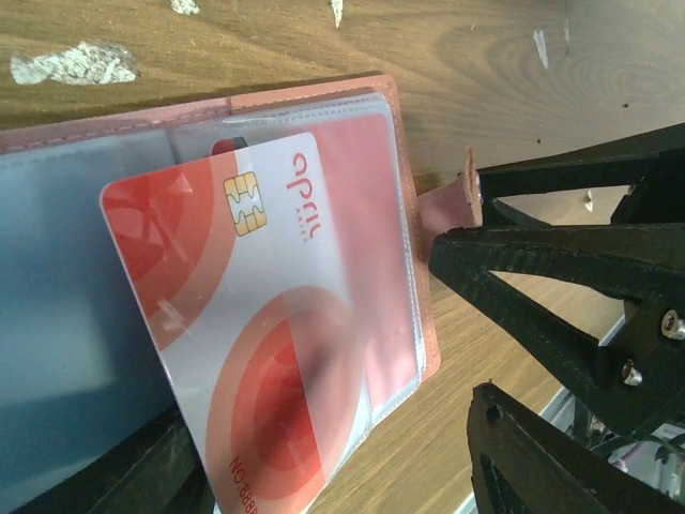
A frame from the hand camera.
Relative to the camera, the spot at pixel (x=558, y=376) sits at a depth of 12.6 centimeters.
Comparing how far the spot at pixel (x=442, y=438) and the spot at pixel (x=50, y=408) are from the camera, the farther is the spot at pixel (x=442, y=438).
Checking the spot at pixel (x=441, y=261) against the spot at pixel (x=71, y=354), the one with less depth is the spot at pixel (x=71, y=354).
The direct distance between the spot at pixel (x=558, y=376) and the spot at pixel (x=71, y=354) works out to 12.6 centimeters.
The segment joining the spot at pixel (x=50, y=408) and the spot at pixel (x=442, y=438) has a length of 15.1 centimeters.
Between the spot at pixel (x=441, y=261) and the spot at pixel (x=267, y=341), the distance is 6.4 centimeters.
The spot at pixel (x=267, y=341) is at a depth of 9.0 centimeters.
